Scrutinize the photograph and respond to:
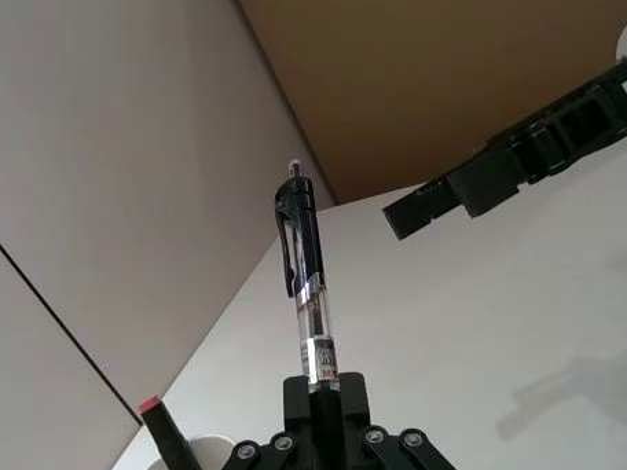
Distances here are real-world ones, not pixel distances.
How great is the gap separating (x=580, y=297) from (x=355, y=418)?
40.1 centimetres

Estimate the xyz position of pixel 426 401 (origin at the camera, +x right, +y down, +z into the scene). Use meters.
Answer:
(0.092, 0.136, 0.451)

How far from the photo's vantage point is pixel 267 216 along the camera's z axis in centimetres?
84.3

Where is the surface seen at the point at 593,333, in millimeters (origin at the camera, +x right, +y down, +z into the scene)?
(227, 80, 448)

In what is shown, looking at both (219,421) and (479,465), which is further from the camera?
(219,421)

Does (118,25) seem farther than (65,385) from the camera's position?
Yes

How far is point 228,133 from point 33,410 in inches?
17.94

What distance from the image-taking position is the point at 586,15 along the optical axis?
2.199ft

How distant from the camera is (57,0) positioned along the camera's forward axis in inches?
22.75

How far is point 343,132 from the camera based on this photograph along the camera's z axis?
90.2cm

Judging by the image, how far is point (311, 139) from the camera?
940 mm

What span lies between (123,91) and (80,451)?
0.399 meters

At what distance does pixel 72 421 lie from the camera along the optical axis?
1.677 feet

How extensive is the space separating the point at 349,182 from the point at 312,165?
7.3 cm

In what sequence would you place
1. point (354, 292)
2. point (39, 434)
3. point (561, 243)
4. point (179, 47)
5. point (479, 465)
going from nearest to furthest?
1. point (479, 465)
2. point (39, 434)
3. point (561, 243)
4. point (354, 292)
5. point (179, 47)

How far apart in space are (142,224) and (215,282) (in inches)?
5.32

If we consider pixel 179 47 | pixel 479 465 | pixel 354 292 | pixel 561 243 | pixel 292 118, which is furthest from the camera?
pixel 292 118

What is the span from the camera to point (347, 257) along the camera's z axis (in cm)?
72.0

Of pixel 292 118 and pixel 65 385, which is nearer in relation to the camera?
pixel 65 385

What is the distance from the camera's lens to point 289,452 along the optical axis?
14.8 cm

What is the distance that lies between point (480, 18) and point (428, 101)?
14.0 centimetres

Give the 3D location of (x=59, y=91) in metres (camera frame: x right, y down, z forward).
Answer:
(-0.272, -0.154, 0.566)

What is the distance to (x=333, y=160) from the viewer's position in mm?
944
